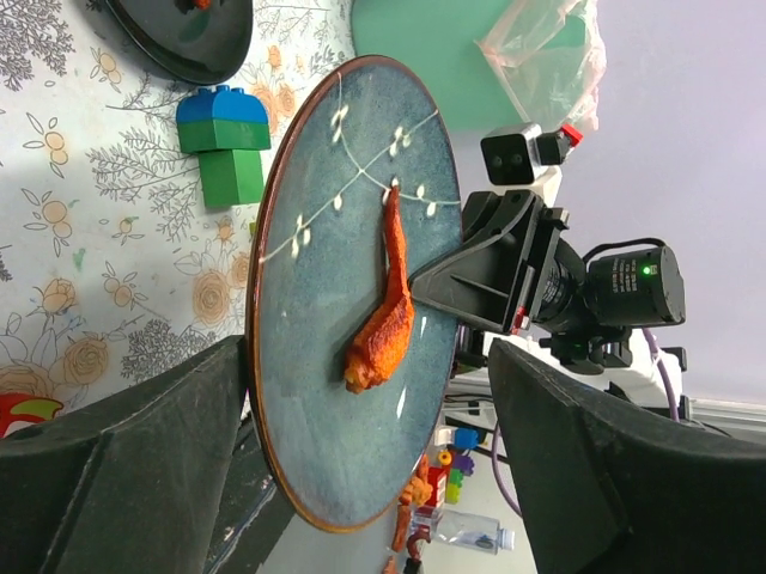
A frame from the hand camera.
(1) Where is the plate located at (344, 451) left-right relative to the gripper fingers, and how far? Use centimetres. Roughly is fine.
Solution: left by 1 centimetre
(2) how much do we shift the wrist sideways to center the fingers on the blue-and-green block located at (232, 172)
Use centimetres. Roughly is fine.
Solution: left by 10 centimetres
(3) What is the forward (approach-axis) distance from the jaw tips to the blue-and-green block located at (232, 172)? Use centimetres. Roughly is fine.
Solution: 19 centimetres
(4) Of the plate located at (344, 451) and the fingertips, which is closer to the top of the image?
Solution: the fingertips
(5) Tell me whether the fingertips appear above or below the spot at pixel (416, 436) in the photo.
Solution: above
